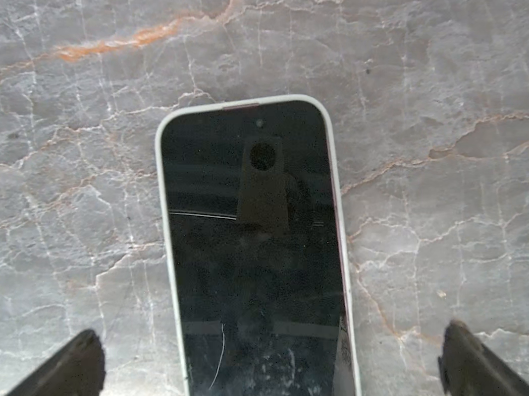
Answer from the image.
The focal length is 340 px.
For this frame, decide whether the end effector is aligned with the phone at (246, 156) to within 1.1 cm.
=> No.
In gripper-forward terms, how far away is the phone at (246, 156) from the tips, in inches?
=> 2.6
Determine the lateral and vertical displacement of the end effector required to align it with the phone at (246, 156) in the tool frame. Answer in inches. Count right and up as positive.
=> [-0.3, 0.9]
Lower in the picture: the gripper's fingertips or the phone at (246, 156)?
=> The gripper's fingertips.
